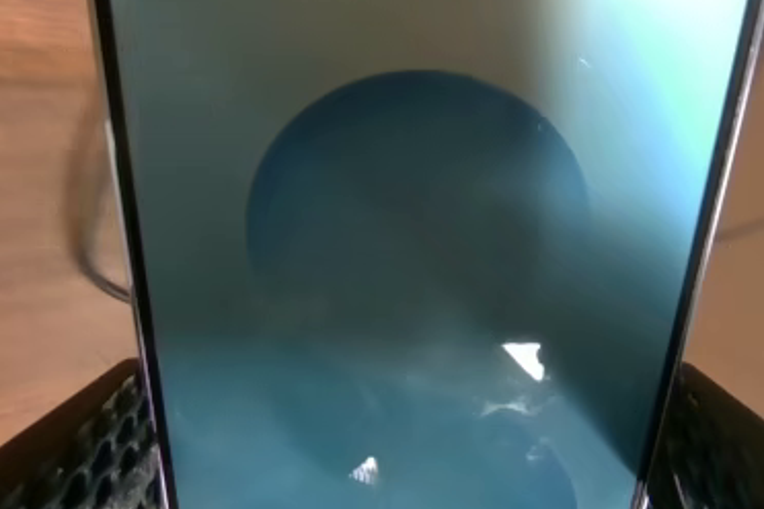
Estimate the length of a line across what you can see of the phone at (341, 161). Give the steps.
Physical span ≈ 7.0 cm
Edge pixels: (113, 161), (728, 161)
Span in pixels = 728 - 113 = 615 px
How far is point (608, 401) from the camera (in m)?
0.09
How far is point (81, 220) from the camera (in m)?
0.24
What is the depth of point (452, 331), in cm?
8.3
